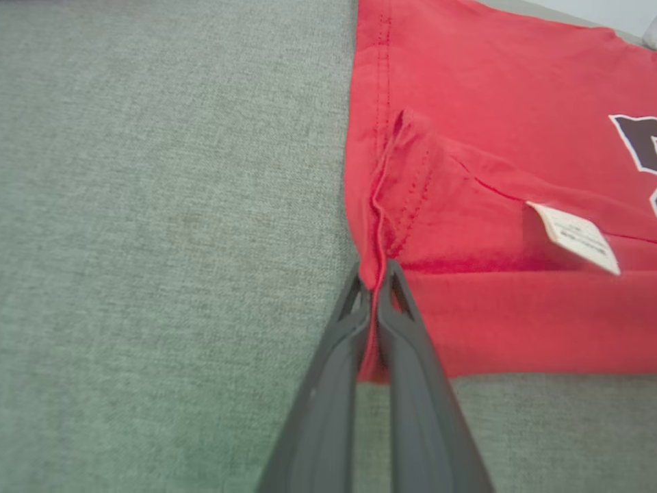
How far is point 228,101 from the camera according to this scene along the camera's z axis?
149mm

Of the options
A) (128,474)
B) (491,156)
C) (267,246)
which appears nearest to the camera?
(128,474)

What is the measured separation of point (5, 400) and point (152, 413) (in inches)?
1.50

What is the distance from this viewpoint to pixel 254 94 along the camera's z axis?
15.2 cm

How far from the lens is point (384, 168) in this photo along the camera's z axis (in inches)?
5.04

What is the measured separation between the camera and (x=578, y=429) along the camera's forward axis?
9.3 centimetres

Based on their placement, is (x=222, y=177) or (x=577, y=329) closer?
(x=577, y=329)

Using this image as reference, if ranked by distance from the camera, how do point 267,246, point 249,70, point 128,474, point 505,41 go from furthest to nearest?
point 505,41 > point 249,70 > point 267,246 > point 128,474

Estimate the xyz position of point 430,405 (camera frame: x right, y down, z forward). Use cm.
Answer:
(1.9, 3.0, 6.0)

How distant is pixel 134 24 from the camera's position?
0.177m

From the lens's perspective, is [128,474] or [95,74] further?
[95,74]

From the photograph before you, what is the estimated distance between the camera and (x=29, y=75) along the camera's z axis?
0.152 meters

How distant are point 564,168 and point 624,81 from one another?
11.7 cm

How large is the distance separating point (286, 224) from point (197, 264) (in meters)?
0.032

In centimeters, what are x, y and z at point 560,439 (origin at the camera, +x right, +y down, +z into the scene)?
(7.2, 6.1, 9.2)

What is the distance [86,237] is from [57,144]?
4.5 centimetres

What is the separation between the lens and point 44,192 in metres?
0.121

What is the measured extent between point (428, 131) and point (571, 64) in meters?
0.144

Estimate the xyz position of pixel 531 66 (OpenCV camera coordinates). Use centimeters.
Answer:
(12.2, -11.0, 19.0)

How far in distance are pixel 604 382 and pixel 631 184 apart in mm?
103

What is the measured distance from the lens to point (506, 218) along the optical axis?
12.3cm

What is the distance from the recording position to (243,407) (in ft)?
0.297

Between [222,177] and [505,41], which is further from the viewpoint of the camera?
[505,41]
